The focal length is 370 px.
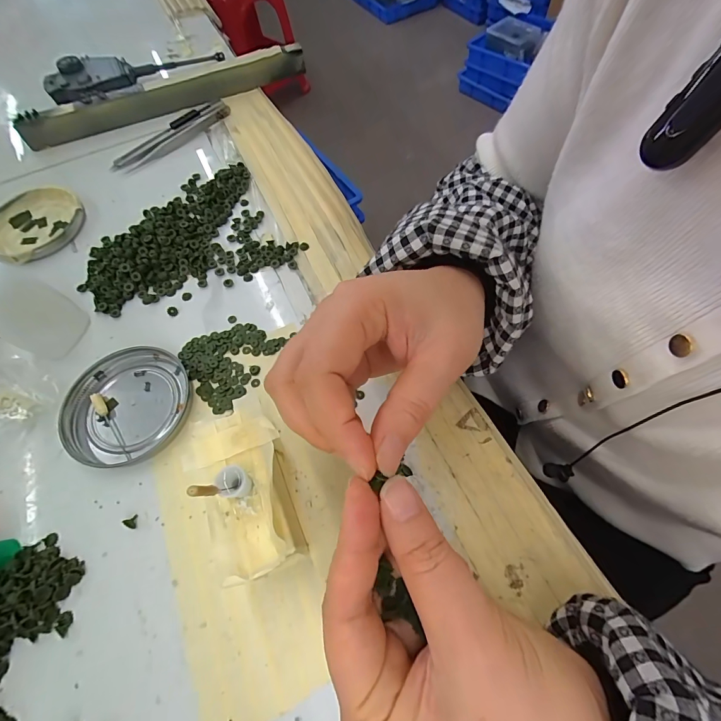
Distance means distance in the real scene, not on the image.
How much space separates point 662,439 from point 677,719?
12.7cm

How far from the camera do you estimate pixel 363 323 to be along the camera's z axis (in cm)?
14.8

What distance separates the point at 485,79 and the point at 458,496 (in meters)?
1.94

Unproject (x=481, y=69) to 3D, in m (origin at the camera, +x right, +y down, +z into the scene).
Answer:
(0.525, -1.266, 1.591)

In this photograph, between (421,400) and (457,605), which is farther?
(421,400)

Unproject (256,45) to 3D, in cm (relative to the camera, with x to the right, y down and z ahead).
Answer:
(-47.8, -144.4, 167.7)

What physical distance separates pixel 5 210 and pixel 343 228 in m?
0.30

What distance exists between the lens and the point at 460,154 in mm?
1777

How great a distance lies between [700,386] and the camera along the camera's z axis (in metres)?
0.17

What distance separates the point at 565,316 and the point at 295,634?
0.23 m

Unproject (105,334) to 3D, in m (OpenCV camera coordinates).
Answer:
(-0.187, -0.019, 0.268)

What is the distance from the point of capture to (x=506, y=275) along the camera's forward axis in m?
0.18

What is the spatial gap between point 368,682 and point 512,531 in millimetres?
112

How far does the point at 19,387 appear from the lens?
23.6 cm

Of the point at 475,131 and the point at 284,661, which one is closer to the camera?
the point at 284,661

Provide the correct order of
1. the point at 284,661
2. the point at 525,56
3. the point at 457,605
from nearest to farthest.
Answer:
1. the point at 457,605
2. the point at 284,661
3. the point at 525,56

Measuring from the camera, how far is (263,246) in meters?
0.30

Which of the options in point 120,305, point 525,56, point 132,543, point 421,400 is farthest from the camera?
point 525,56

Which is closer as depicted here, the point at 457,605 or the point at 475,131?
the point at 457,605

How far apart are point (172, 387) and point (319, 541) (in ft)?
0.46

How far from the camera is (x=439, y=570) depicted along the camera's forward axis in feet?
0.40

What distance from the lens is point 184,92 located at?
385 millimetres

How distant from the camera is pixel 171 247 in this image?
0.29m
